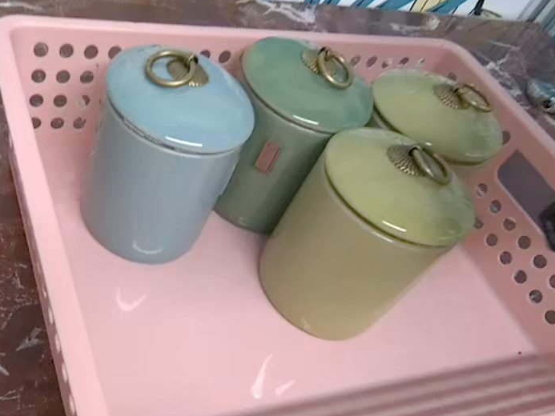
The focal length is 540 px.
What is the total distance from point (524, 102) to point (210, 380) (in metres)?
0.511

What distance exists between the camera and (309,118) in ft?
1.051

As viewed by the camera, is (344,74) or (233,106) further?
(344,74)

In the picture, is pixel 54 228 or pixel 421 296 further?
pixel 421 296

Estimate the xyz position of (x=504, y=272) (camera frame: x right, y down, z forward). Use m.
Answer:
(0.144, 0.045, 0.425)

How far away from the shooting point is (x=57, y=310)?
176 mm

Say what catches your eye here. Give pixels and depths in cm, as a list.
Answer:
- blue-grey canister (162, 162): 26.3 cm
- back light-green canister (437, 116): 35.9 cm
- teal canister (301, 84): 32.8 cm

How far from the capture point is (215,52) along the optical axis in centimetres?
35.6

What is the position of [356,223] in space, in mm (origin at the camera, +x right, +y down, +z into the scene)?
(34, 9, 284)

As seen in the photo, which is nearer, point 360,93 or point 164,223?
point 164,223

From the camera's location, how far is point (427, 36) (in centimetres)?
70.1

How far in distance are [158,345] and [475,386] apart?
199 mm

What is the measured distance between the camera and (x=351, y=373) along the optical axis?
12.94 inches

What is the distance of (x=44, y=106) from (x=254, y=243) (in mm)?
157

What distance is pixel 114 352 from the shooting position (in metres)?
0.264

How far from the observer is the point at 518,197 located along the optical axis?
0.430m

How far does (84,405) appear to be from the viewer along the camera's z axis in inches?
6.22

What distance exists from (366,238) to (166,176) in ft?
0.328
